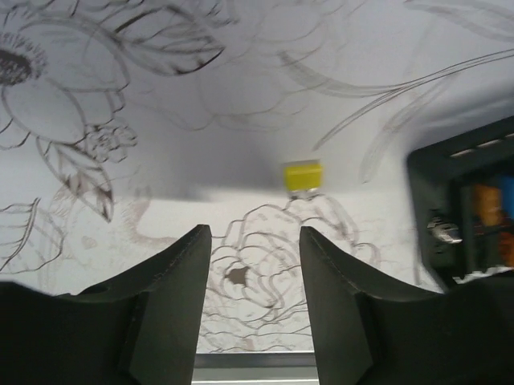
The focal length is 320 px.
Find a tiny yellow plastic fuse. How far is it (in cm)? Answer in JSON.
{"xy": [302, 176], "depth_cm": 16.2}
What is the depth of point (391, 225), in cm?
18.2
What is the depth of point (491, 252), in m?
0.162
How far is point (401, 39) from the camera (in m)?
0.136
